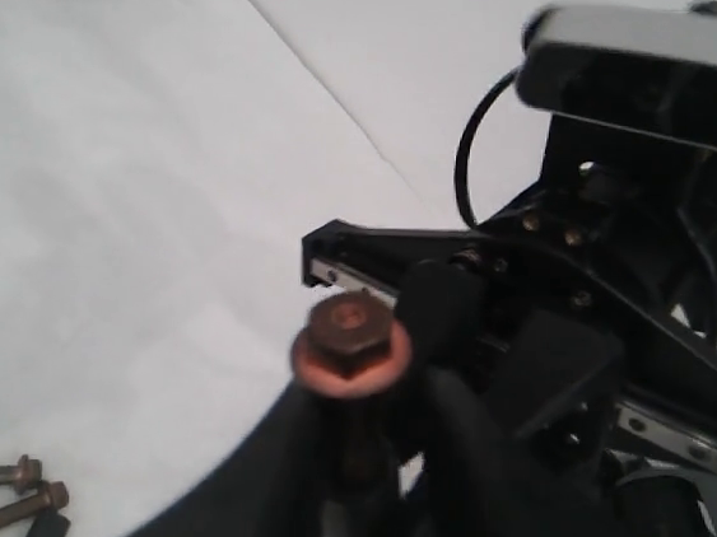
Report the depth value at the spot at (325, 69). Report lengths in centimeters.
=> 74.0 centimeters
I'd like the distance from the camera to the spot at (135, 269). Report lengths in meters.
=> 0.445 meters
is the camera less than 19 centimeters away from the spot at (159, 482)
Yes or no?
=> no
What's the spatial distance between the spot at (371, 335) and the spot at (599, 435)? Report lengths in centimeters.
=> 8.5 centimeters
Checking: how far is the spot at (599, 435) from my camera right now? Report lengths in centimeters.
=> 15.1 centimeters
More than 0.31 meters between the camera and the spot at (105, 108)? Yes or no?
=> yes
